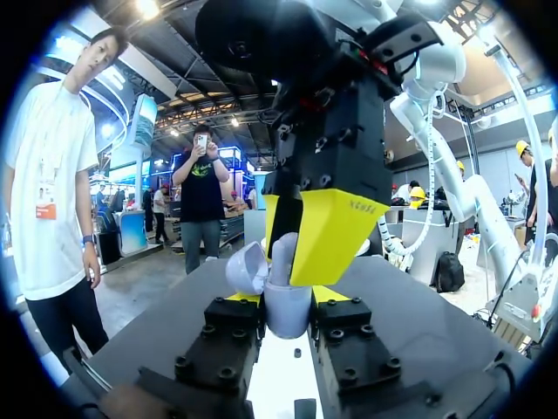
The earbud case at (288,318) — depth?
about 7.5 centimeters

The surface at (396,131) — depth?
about 472.5 centimeters

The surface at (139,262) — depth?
about 213.6 centimeters

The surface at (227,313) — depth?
about 6.3 centimeters

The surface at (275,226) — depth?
about 10.4 centimeters

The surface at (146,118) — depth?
about 221.8 centimeters

